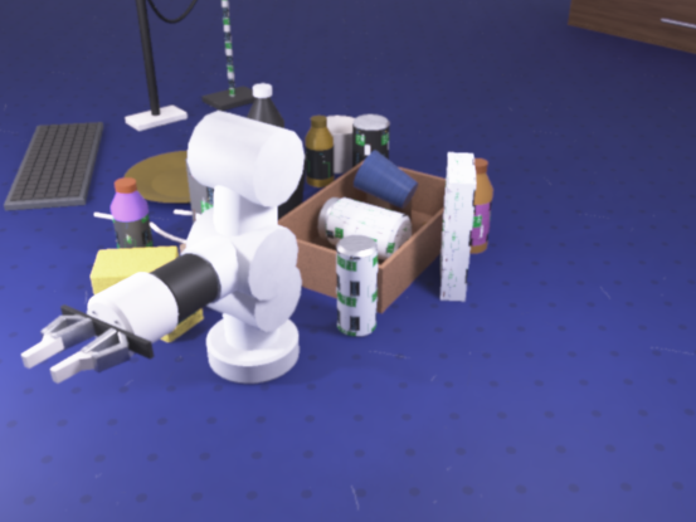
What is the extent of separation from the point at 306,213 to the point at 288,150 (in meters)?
0.367

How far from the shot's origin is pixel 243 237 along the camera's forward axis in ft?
2.913

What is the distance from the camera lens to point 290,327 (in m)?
1.023

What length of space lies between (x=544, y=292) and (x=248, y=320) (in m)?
0.463

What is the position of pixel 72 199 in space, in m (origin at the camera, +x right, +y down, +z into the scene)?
(-0.473, -0.106, 1.376)

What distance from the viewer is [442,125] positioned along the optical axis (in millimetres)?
1709

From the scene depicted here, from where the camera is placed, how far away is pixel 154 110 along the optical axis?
1.696m

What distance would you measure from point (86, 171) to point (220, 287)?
71.8cm

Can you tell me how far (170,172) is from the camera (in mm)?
1489

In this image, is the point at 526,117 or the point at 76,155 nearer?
the point at 76,155

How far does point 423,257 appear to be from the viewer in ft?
3.901

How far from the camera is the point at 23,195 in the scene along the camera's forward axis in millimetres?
1380

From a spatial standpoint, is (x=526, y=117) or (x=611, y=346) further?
(x=526, y=117)

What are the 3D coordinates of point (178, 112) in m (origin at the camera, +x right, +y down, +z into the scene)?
(-0.367, -0.322, 1.722)

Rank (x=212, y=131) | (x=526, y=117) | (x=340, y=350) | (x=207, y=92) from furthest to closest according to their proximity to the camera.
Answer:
1. (x=207, y=92)
2. (x=526, y=117)
3. (x=340, y=350)
4. (x=212, y=131)

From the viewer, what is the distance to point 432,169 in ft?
4.976

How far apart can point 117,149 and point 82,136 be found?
7.8cm
